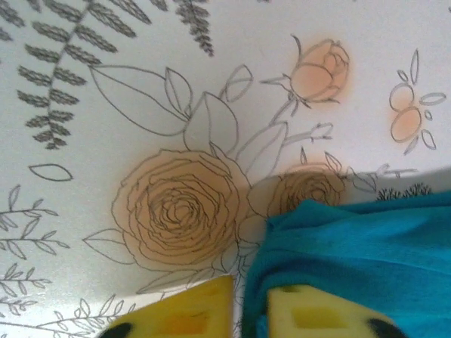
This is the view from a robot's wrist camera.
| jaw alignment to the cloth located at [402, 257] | 5.2 centimeters to the right, then 0.5 centimeters up |
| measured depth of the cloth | 10.0 centimeters |
